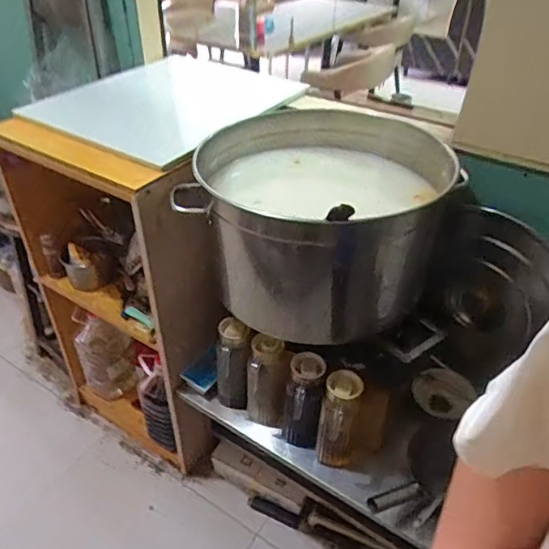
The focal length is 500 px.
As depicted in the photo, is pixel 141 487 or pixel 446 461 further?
pixel 141 487

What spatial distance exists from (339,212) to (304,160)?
41.0 cm

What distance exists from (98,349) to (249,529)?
66.1 centimetres

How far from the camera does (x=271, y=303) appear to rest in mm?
1059

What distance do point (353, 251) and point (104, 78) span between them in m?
0.979

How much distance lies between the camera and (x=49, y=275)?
4.383 feet

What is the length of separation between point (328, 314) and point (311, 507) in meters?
0.569

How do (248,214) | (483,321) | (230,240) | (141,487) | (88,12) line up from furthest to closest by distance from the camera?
(141,487) > (88,12) > (483,321) > (230,240) > (248,214)

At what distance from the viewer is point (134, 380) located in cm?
154.6

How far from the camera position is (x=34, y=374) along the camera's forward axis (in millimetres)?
1740

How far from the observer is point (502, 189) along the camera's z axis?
1.013m

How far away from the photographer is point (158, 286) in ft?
3.565

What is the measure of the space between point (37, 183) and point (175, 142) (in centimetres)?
44.6

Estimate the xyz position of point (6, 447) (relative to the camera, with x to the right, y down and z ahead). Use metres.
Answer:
(-0.808, 0.522, 1.523)

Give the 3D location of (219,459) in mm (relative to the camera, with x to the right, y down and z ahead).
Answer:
(-155, 526, 1433)

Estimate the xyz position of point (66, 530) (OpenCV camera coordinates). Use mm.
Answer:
(-593, 732, 1441)

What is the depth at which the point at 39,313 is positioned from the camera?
1717mm

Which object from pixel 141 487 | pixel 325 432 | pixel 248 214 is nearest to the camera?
pixel 248 214

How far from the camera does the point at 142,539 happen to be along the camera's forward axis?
4.779 ft

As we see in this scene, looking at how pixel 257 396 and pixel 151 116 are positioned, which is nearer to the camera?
pixel 257 396

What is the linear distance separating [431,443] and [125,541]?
949 mm

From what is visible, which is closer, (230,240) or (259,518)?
(230,240)

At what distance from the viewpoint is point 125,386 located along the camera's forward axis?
5.185 feet
